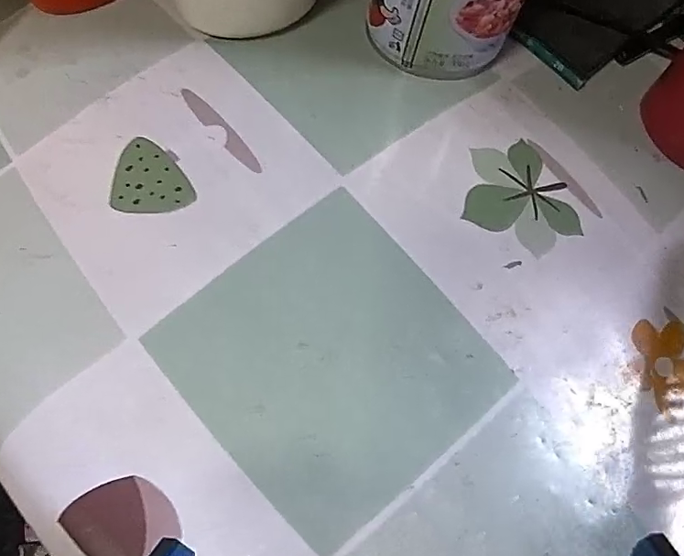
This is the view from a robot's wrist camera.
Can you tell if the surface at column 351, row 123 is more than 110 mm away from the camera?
yes
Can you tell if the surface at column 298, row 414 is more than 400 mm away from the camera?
no
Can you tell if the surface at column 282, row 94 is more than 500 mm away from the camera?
no
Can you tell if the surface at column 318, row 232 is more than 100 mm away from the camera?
yes
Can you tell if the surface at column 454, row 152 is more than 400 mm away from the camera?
no
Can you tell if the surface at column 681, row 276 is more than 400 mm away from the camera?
no
